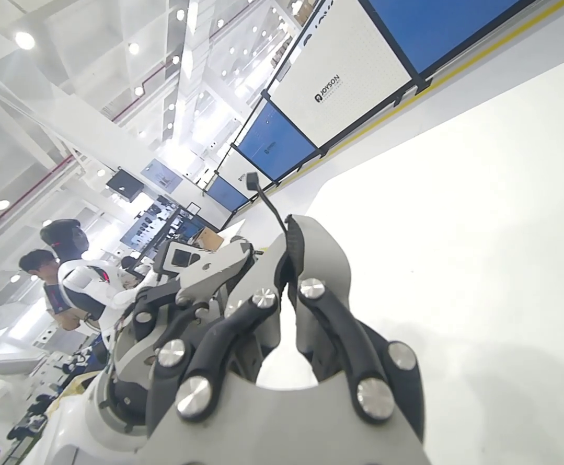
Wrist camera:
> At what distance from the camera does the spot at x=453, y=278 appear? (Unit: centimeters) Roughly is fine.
The depth is 22 cm.
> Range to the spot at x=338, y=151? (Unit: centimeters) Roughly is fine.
281 cm from the camera.
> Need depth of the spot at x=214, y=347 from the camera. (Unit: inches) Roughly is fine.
Looks like 3 in.
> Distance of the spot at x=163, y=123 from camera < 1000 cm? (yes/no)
Yes
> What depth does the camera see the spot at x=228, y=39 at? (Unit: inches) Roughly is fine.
I'd estimate 198 in.
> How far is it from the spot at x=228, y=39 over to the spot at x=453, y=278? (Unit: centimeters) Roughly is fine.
approx 645 cm
